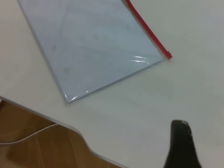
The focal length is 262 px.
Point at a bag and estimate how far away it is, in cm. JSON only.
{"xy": [91, 30], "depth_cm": 58.2}
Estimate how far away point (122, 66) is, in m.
0.540
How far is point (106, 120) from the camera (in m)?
0.479
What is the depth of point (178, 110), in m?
0.499
